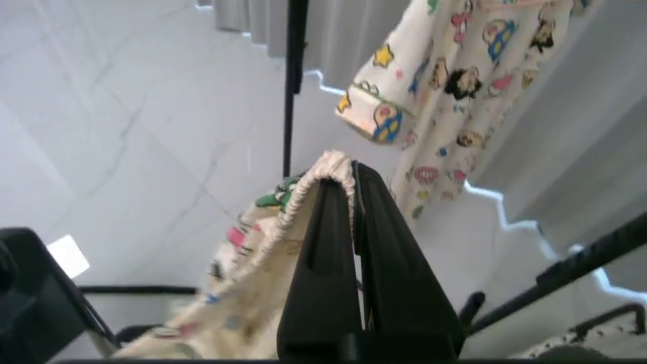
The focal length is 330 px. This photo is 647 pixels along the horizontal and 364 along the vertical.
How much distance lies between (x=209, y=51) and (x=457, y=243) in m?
1.49

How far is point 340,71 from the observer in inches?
59.55

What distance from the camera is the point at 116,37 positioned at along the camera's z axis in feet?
5.46

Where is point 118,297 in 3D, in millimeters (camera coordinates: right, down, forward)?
(-571, 333, 914)

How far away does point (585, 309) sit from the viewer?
1041mm

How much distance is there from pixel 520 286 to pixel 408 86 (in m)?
1.04

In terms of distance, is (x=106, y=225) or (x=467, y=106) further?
(x=106, y=225)

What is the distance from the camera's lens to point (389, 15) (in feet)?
3.93

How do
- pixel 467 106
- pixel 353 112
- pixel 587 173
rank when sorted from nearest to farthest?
pixel 353 112 → pixel 467 106 → pixel 587 173

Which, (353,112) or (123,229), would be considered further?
(123,229)

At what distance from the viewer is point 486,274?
1.08 meters

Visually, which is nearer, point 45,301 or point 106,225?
point 45,301

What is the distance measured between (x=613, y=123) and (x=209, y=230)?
1.21 metres

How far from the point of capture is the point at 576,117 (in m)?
0.92

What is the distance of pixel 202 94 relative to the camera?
1.48m

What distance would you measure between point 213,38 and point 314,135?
0.87 m

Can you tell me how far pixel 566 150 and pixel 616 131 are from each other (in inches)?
4.90

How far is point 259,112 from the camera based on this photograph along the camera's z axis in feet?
4.75

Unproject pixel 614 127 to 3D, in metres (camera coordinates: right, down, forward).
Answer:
(0.794, -0.141, 0.869)

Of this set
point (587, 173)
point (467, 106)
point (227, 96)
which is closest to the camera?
point (467, 106)

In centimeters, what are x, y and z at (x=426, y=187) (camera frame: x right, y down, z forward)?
(19.3, 1.3, 59.6)

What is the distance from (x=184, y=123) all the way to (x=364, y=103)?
1.19 metres

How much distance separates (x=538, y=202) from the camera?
1097mm
